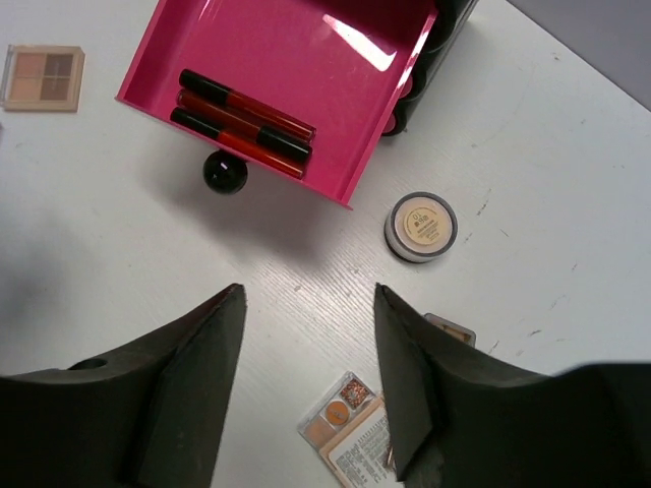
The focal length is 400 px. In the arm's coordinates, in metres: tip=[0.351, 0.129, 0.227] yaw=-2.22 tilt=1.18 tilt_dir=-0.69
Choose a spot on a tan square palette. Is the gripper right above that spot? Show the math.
Tan square palette: pixel (42, 78)
Spot straight below the gripper: (297, 337)
Offset right in the picture ≈ -0.260 m
Offset up in the picture ≈ 0.246 m
Picture right, in the arm's axes = (cos(yaw), sin(yaw)) = (cos(-2.22), sin(-2.22)) = (-0.605, -0.797)
Picture up, in the arm's axes = (-sin(yaw), cos(yaw)) = (0.797, -0.605)
Move = offset right × picture right + offset up × picture up = -0.260 × (-0.605, -0.797) + 0.246 × (0.797, -0.605) = (0.353, 0.058) m
New position = tip + move = (0.351, 0.129) + (0.353, 0.058) = (0.704, 0.187) m
Distance to move = √(0.353² + 0.058²) = 0.358 m
Lined up (within 0.02 m)? 0.358 ≥ 0.02, so no
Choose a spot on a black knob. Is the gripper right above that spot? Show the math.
Black knob: pixel (225, 170)
Spot straight below the gripper: (297, 337)
Offset right in the picture ≈ -0.055 m
Offset up in the picture ≈ 0.102 m
Picture right, in the arm's axes = (cos(yaw), sin(yaw)) = (cos(-2.22), sin(-2.22)) = (-0.605, -0.797)
Picture up, in the arm's axes = (-sin(yaw), cos(yaw)) = (0.797, -0.605)
Move = offset right × picture right + offset up × picture up = -0.055 × (-0.605, -0.797) + 0.102 × (0.797, -0.605) = (0.115, -0.018) m
New position = tip + move = (0.351, 0.129) + (0.115, -0.018) = (0.466, 0.111) m
Distance to move = √(0.115² + (-0.018)²) = 0.116 m
Lined up (within 0.02 m)? 0.116 ≥ 0.02, so no
